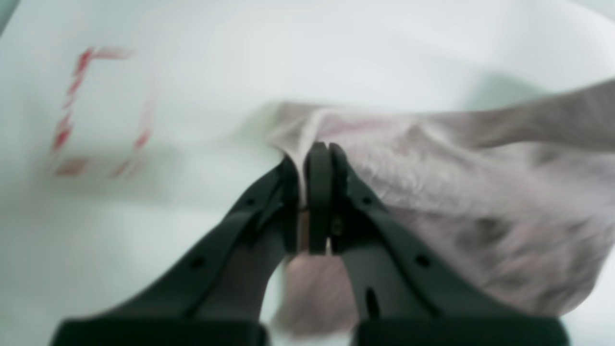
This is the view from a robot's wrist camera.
nearest pick (the spot at pixel (185, 142), the spot at pixel (318, 210))	The spot at pixel (318, 210).
distant one of the spot at pixel (211, 64), the spot at pixel (122, 239)	The spot at pixel (211, 64).
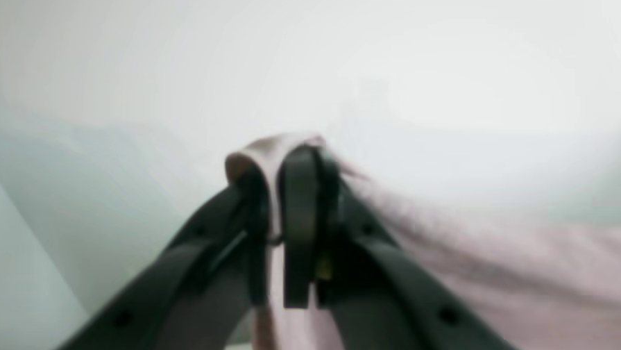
nearest pick (the spot at pixel (139, 345), the spot at pixel (211, 240))	The spot at pixel (139, 345).
distant one of the spot at pixel (240, 215), the spot at pixel (426, 315)	The spot at pixel (240, 215).
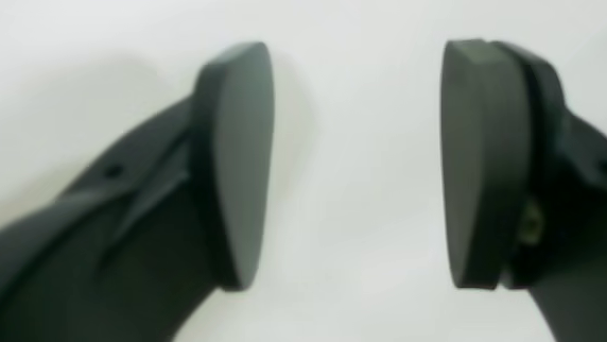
nearest pick (the spot at pixel (148, 184), the spot at pixel (359, 253))	The spot at pixel (148, 184).
distant one of the spot at pixel (353, 209), the spot at pixel (554, 266)	The spot at pixel (353, 209).
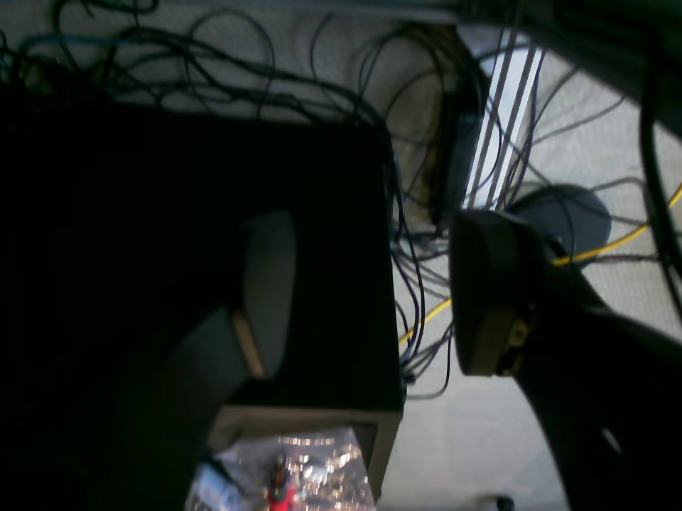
nearest pick (the spot at pixel (525, 28), the spot at pixel (519, 130))	The spot at pixel (525, 28).
distant one of the spot at pixel (444, 45), the spot at pixel (386, 299)	The spot at pixel (444, 45).
